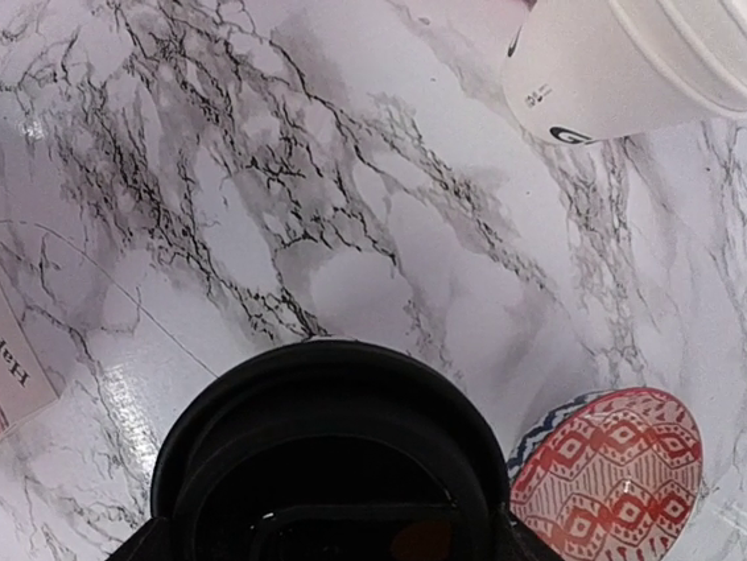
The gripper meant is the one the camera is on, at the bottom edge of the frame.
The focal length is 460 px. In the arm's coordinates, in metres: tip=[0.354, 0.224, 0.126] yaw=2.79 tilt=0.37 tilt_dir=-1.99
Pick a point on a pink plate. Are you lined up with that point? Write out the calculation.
Pink plate: at (607, 487)
Where the gripper would land: (330, 533)
Offset right in the image ≈ 0.156 m
Offset up in the image ≈ -0.054 m, ignoring height (the point only appears above the landing spot because of the viewpoint)
Image right, in the arm's axes = (cos(yaw), sin(yaw)) = (cos(2.79), sin(2.79)) = (-0.939, 0.344)
Image up, in the arm's axes = (-sin(yaw), cos(yaw)) = (-0.344, -0.939)
Move = offset right · image right + offset up · image up = 0.156 · (-0.939, 0.344) + (-0.054) · (-0.344, -0.939) = (-0.128, 0.104) m
New position = tip + move = (0.354, 0.224) + (-0.128, 0.104) = (0.226, 0.328) m
Length of the move = √((-0.128)² + 0.104²) = 0.165 m
Lined up (within 0.02 m)? 0.165 ≥ 0.02, so no
